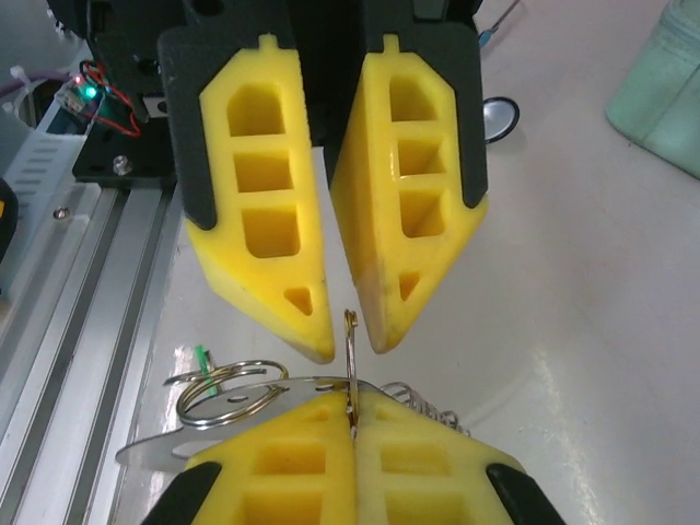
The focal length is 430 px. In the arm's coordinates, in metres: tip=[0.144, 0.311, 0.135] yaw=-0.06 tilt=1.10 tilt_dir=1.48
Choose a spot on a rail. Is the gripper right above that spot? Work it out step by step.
Rail: pixel (77, 284)
Going straight down, the gripper lands at: (331, 498)
Offset right in the image ≈ -0.154 m
Offset up in the image ≈ 0.108 m
Image right, in the arm's axes = (cos(yaw), sin(yaw)) = (cos(-0.06), sin(-0.06)) = (0.998, -0.060)
Image up, in the arm's axes = (-sin(yaw), cos(yaw)) = (0.060, 0.998)
Move = offset right × image right + offset up × image up = -0.154 × (0.998, -0.060) + 0.108 × (0.060, 0.998) = (-0.147, 0.117) m
Goal = tip + move = (0.144, 0.311) + (-0.147, 0.117) = (-0.003, 0.428) m
Distance to move = √((-0.147)² + 0.117²) = 0.188 m
Lined up (within 0.02 m)? 0.188 ≥ 0.02, so no
